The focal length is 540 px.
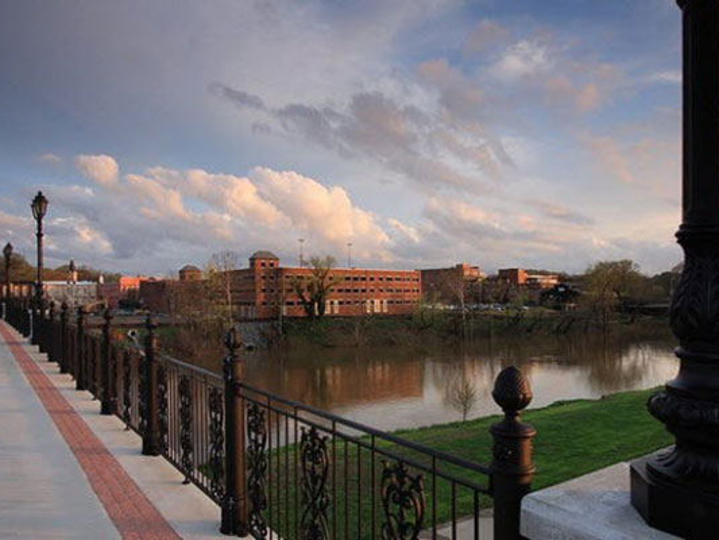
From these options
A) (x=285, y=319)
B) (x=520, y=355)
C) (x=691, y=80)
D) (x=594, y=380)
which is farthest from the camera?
(x=285, y=319)

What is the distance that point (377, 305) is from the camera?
208 ft

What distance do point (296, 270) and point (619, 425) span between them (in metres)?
45.7

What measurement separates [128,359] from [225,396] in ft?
10.8

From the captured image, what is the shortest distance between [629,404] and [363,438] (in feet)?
23.6

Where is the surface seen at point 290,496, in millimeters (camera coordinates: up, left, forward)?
(-3646, 1111, 8637)

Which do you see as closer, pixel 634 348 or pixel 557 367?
pixel 557 367

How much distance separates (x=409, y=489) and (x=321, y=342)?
44.1m

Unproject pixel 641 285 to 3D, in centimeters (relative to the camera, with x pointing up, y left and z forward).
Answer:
(-160, -2904, 5584)

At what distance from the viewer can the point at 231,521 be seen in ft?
12.1

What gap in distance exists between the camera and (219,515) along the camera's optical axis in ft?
13.3

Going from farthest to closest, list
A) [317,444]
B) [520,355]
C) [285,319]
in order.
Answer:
1. [285,319]
2. [520,355]
3. [317,444]

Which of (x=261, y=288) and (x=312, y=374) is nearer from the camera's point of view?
(x=312, y=374)

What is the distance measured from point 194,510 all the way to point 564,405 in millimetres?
14879

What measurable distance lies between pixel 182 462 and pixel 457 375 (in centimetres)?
2291

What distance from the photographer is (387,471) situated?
2.28 meters

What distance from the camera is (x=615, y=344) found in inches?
1609

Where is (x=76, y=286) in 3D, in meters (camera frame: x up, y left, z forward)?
(-2.07, 34.72, 65.10)

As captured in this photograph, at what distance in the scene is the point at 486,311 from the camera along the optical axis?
56795mm

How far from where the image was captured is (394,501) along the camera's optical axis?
2228mm

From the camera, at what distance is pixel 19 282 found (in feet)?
188

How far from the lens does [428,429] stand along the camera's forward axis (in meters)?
13.9

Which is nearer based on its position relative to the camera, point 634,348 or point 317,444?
point 317,444
